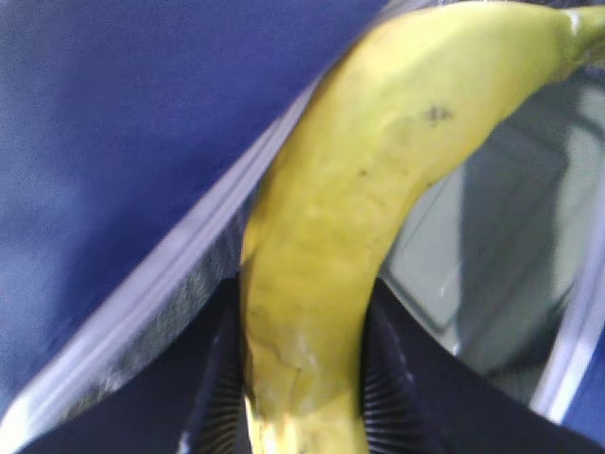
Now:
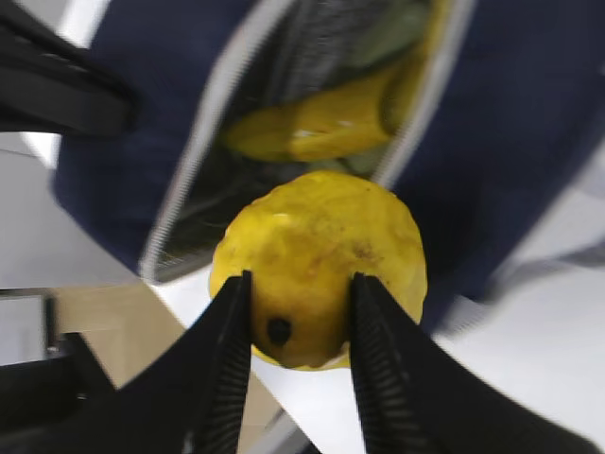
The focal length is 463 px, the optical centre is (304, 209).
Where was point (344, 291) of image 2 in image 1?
moved
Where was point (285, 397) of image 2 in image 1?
out of view
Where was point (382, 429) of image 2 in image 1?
on the gripper
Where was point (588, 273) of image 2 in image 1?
out of view
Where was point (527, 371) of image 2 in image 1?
out of view
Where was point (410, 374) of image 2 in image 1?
on the gripper
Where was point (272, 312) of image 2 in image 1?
moved
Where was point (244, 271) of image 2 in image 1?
moved
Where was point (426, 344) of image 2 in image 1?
on the gripper
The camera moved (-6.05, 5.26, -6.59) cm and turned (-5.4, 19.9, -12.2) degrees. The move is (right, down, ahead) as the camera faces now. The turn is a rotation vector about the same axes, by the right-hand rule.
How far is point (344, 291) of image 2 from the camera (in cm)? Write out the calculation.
In image 1: it moved, so can't triangulate
Depth ≈ 11.8 cm
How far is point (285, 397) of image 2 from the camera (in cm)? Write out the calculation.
In image 1: out of view, so can't triangulate
Depth ≈ 38.8 cm
